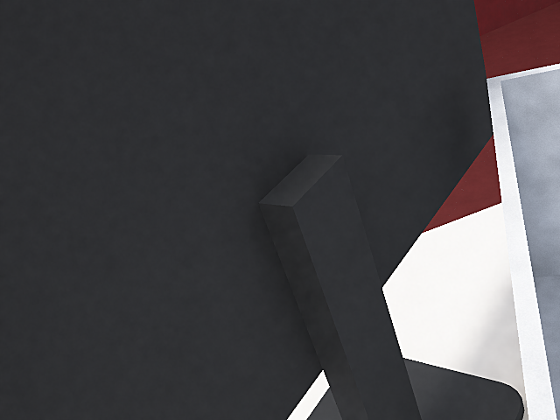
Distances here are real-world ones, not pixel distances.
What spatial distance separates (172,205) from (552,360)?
0.40 metres

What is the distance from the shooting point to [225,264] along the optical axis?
14.02 inches

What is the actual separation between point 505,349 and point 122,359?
0.40 m

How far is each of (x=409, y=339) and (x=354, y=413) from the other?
20.9 cm

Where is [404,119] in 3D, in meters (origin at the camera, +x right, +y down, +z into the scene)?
(0.096, -0.070, 0.498)

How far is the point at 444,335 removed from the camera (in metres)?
0.63

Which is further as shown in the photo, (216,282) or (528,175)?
(528,175)

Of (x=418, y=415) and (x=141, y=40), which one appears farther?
(x=418, y=415)

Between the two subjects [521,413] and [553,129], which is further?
[553,129]

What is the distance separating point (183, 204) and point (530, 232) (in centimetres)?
41.7

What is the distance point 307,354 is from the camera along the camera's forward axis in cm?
42.3

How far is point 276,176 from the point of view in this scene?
384 mm

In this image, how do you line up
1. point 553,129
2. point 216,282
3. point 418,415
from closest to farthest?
1. point 216,282
2. point 418,415
3. point 553,129

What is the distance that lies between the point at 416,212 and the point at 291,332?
0.572 ft

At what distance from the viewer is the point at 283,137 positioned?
387 mm

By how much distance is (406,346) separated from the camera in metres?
0.63

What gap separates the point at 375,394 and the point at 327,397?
0.16 m

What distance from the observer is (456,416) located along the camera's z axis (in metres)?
0.54

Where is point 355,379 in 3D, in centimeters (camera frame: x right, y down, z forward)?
(4.9, 11.0, 42.2)

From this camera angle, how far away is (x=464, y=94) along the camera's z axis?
0.58 m

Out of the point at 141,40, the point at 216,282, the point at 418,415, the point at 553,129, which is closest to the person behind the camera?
the point at 141,40

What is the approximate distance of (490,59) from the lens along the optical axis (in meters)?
3.44

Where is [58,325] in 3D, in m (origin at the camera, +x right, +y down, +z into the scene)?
(-0.095, 0.049, 0.278)
